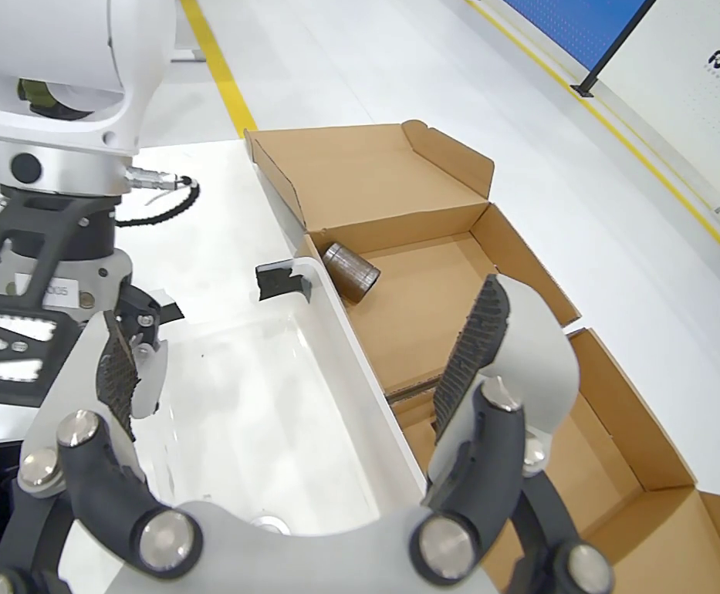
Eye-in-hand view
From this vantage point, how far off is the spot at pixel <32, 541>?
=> 6.1 cm
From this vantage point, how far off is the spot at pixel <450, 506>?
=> 6.8 cm
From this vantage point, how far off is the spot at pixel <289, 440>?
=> 38.3 cm
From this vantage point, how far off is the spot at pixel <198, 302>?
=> 42.9 cm
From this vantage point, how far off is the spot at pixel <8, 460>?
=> 53.9 cm
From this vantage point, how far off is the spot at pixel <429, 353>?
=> 49.0 cm
